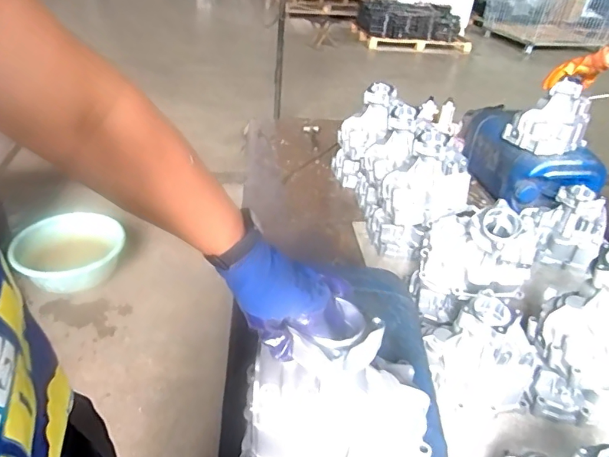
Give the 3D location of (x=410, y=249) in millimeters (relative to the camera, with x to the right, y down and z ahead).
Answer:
(295, 59, 1312)

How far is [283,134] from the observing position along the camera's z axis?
2.115 m

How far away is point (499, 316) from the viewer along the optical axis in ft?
2.962

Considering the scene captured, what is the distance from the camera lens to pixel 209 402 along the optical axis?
4.573 feet

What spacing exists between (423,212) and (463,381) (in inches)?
18.93

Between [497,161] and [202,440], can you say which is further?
[497,161]

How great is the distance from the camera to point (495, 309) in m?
0.906

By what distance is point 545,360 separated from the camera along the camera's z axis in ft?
3.017

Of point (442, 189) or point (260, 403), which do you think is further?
point (442, 189)

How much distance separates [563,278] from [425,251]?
48.7 centimetres

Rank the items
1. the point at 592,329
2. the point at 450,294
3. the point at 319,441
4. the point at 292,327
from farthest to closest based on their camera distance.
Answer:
the point at 450,294 > the point at 592,329 > the point at 319,441 > the point at 292,327

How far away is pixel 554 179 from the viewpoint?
57.22 inches

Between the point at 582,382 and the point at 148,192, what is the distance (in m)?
0.861

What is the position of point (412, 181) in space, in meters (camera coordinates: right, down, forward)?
(0.290, -0.125, 1.260)

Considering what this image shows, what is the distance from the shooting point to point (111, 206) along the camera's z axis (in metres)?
2.185

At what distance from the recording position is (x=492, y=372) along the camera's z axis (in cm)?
89.5

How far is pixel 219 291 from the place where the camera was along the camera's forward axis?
1944mm

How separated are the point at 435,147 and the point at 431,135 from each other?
32 millimetres

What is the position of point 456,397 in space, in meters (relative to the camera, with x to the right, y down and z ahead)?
(0.291, 0.324, 0.898)

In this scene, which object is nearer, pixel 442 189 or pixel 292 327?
pixel 292 327

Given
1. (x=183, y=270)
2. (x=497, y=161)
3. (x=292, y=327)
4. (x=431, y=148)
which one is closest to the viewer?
(x=292, y=327)

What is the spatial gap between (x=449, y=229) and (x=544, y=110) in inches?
27.87

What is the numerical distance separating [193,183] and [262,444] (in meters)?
0.351
